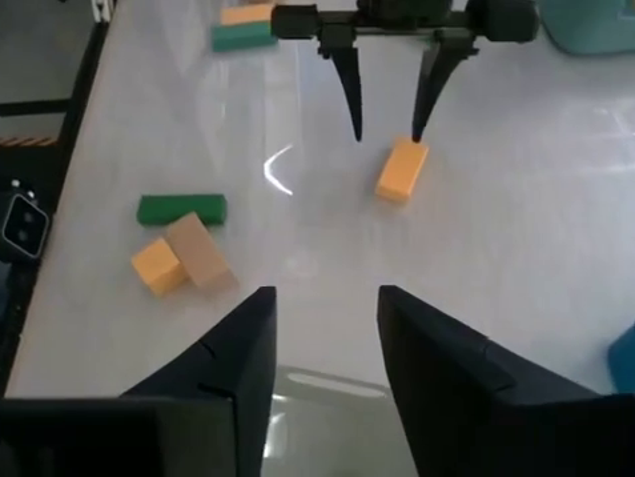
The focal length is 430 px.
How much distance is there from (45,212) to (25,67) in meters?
1.76

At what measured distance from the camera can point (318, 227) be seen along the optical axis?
0.37m

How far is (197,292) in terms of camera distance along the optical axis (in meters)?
0.34

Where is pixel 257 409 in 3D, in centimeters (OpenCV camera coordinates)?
(-1.0, 2.9, 7.2)

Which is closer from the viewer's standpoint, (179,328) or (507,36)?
(507,36)

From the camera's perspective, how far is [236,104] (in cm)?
43.9

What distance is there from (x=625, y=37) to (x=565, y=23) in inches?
2.20

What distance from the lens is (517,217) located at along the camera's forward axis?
370 millimetres

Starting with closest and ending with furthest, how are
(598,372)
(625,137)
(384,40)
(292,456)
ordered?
1. (292,456)
2. (598,372)
3. (625,137)
4. (384,40)

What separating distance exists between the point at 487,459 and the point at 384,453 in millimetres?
252

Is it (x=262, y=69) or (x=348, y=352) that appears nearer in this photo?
(x=348, y=352)

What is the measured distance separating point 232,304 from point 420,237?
0.533 ft

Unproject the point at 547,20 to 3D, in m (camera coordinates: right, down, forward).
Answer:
(0.244, -0.231, 0.465)

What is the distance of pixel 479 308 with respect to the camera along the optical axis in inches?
13.15

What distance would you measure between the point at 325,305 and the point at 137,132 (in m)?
0.26

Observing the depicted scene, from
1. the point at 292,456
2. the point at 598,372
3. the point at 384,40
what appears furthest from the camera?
the point at 384,40

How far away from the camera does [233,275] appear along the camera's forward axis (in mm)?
336

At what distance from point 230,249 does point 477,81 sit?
0.30 metres

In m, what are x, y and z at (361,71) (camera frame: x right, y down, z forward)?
(0.046, -0.176, 0.457)

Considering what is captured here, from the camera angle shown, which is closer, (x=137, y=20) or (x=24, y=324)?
(x=24, y=324)

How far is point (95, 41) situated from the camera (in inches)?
19.39

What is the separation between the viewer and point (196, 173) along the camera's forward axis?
0.40 m

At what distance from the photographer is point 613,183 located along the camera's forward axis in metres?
0.39
